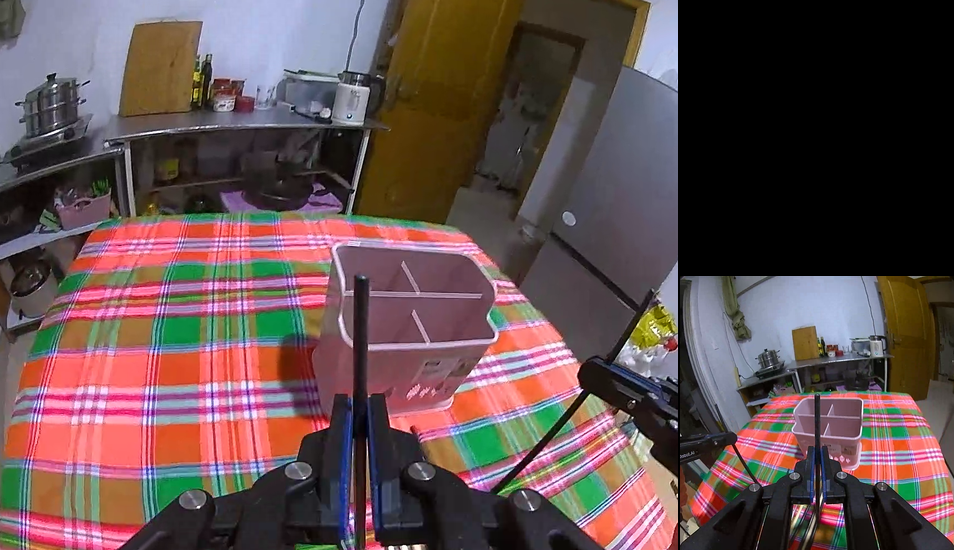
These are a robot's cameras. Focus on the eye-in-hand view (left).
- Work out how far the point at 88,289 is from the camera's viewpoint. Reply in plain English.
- The distance from the camera to the point at 88,289 comes out to 37.1 cm.
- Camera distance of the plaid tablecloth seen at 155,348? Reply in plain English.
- The estimated depth of the plaid tablecloth seen at 155,348 from the camera is 32.5 cm.
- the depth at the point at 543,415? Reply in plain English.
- The point at 543,415 appears at a camera distance of 33.9 cm.
